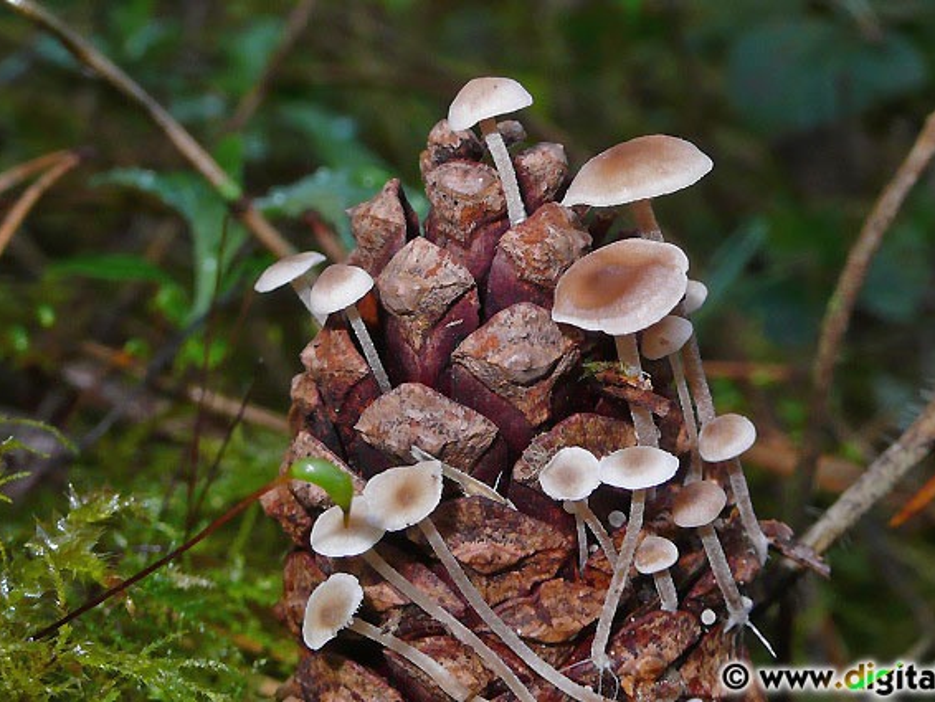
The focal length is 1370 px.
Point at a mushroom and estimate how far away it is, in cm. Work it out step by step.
Position in the image: (636, 481)
Endpoints: (598, 669), (645, 446)
Size in the image = sqrt((645 - 598)^2 + (669 - 446)^2) = 228 px
Real size: about 1.7 cm
Distance = focal length * real size / size in the image = 1370 * 1.7 / 228 = 10.2 cm
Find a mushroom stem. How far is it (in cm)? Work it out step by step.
Position in the image: (618, 582)
Endpoints: (597, 668), (641, 491)
Size in the image = sqrt((641 - 597)^2 + (668 - 491)^2) = 182 px
Real size: about 1.4 cm
Distance = focal length * real size / size in the image = 1370 * 1.4 / 182 = 10.5 cm
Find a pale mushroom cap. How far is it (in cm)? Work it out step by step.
Position in the image: (638, 172)
Endpoints: (564, 197), (704, 154)
Size in the image = sqrt((704 - 564)^2 + (197 - 154)^2) = 146 px
Real size: about 1.1 cm
Distance = focal length * real size / size in the image = 1370 * 1.1 / 146 = 10.3 cm
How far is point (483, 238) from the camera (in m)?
0.109
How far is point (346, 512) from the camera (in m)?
0.097
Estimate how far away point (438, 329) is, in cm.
10.7
